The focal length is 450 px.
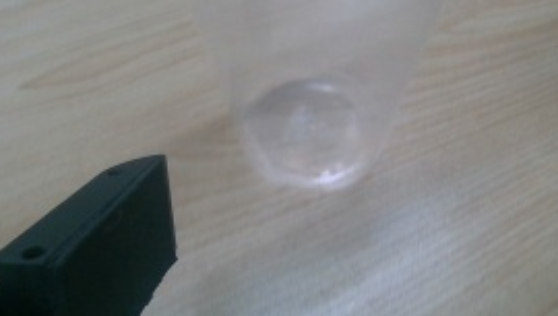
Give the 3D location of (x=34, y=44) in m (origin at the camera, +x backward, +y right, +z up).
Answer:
(-0.185, -0.095, 0.045)

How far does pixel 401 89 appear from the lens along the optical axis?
16.6 centimetres

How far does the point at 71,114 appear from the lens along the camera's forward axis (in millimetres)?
166

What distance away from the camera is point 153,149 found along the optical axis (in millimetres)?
157

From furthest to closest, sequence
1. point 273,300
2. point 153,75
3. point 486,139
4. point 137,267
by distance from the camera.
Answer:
point 153,75 → point 486,139 → point 273,300 → point 137,267

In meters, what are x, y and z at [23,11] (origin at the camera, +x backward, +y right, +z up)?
(-0.196, -0.105, 0.061)

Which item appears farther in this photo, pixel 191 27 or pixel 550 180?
pixel 191 27

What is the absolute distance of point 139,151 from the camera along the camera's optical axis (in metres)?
0.157

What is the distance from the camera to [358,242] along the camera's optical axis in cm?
13.7

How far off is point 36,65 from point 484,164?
17.0cm

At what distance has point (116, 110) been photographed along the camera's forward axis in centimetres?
16.7

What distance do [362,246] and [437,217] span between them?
26mm

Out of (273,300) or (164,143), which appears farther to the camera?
(164,143)

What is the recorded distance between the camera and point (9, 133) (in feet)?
0.535

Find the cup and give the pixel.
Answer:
(306, 62)

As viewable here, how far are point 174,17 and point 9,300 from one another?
150mm

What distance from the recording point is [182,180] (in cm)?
15.1

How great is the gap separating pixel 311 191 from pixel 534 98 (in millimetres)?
95
